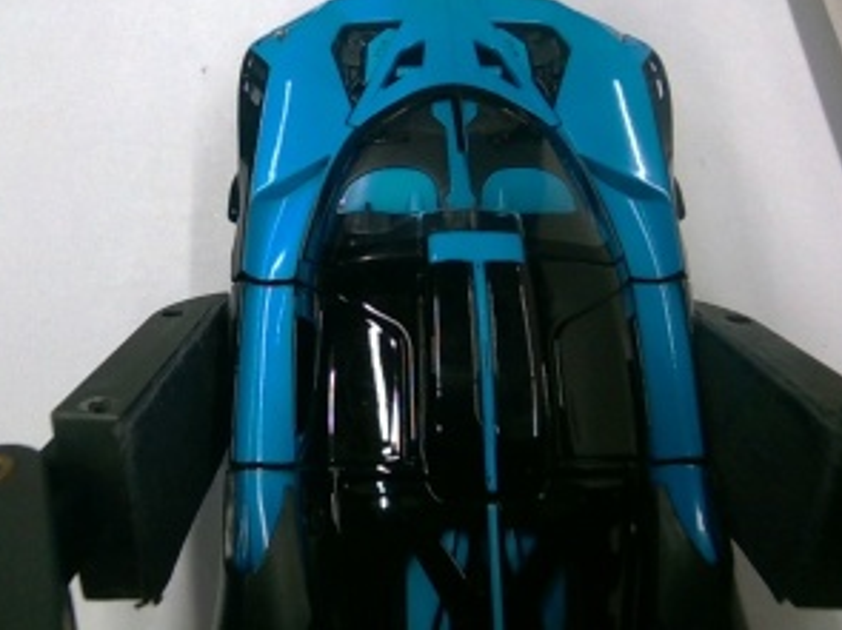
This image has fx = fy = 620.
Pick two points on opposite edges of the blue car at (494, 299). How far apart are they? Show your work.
Physical size ≈ 5.8 cm
Opposite edges: (232, 299), (689, 299)
Size in pixels = 689 − 232 = 457 px
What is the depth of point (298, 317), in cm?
7.6
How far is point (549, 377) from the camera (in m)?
0.072
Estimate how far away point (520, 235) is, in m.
0.078
